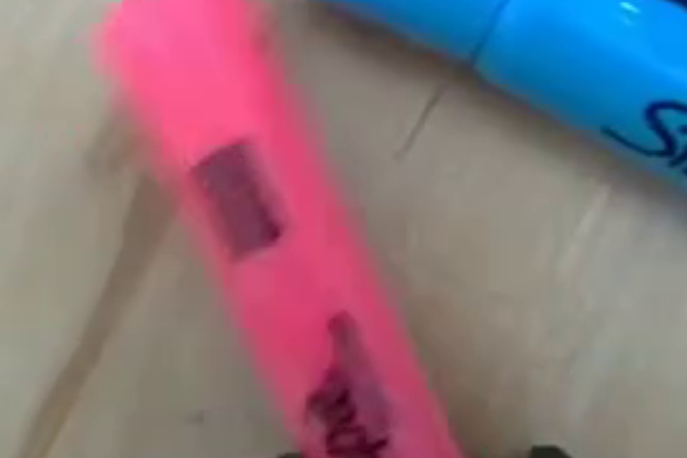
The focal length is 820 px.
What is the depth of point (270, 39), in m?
0.10
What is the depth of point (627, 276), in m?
0.11
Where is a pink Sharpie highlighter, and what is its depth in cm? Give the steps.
Pixel: (209, 97)
Edges: (291, 425), (418, 366)
Span in pixels = √((418 − 291)² + (425 − 366)²) = 140 px
Actual span ≈ 1.6 cm
Depth = focal length × actual span ÷ span in pixels = 820 × 1.6 ÷ 140 = 9.4 cm
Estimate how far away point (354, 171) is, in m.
0.11
